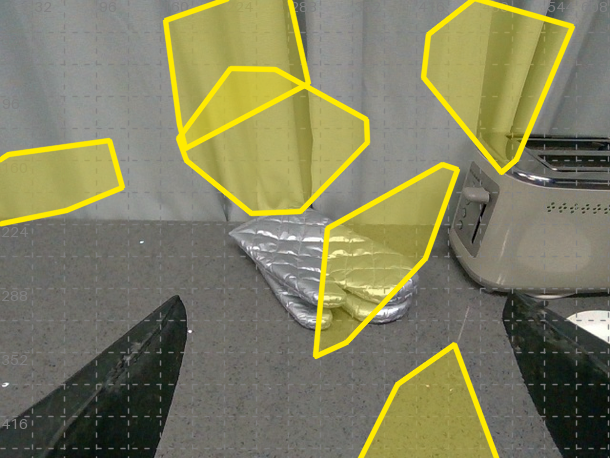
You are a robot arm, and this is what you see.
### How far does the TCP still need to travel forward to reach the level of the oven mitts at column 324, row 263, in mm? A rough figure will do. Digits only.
373

